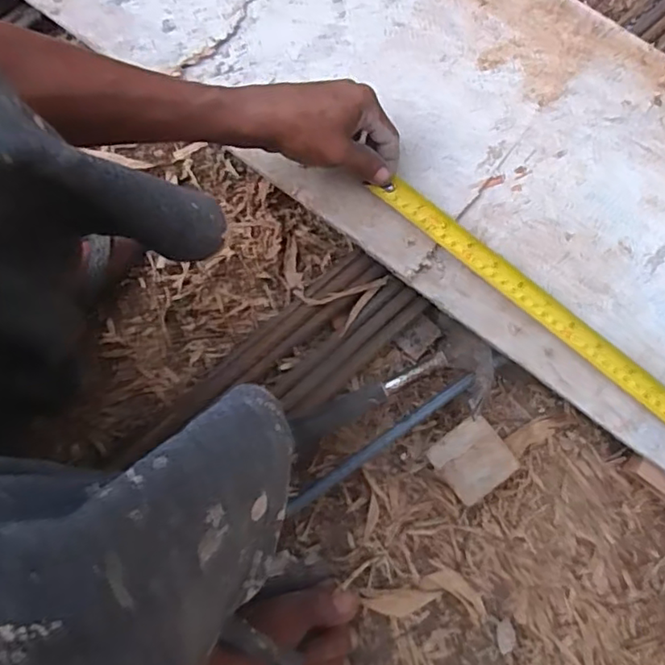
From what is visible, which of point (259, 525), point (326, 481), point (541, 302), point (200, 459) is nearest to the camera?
point (200, 459)

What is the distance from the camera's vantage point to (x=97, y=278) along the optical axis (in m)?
0.575

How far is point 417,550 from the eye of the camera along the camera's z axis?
517 mm

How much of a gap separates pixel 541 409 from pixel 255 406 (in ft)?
1.145

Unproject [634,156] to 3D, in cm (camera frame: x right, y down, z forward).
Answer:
(25.9, -15.0, 46.5)

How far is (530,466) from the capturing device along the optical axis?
19.84 inches

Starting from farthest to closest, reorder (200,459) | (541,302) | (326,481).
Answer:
(326,481) → (541,302) → (200,459)

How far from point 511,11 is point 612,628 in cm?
53.2

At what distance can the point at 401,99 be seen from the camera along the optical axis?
0.502 metres

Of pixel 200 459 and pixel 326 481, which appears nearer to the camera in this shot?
pixel 200 459

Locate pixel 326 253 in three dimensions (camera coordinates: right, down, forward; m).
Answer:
(-0.002, -0.076, 0.558)

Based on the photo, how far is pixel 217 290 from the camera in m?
0.576

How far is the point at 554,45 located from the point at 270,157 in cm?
27.2

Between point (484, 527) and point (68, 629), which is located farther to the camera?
point (484, 527)

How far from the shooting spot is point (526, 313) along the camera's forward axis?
1.487ft

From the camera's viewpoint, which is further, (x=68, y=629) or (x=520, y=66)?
(x=520, y=66)

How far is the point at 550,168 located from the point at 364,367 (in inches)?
9.27

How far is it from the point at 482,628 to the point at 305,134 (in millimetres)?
412

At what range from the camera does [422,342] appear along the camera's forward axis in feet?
1.731

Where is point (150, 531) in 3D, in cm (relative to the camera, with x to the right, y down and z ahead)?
(-4.7, 5.2, 17.9)

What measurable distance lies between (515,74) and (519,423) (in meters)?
0.307

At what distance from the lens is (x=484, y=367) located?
46.8 centimetres

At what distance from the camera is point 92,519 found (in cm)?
16.8
